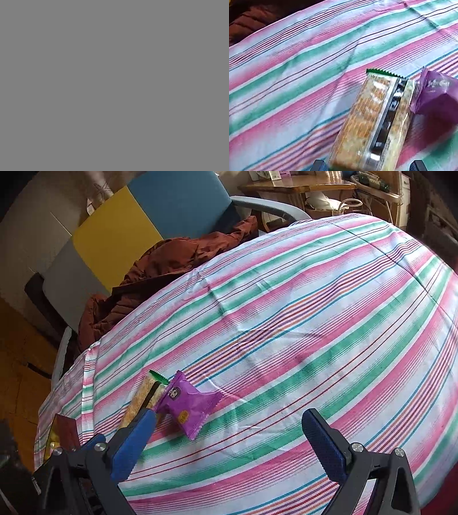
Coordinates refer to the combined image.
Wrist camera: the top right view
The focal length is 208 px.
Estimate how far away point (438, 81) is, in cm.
17.7
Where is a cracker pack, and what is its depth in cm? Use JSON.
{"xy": [372, 127], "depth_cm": 16.3}
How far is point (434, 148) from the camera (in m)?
0.17
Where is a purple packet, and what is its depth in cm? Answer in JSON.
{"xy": [443, 93], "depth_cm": 16.4}
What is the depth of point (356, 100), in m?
0.18
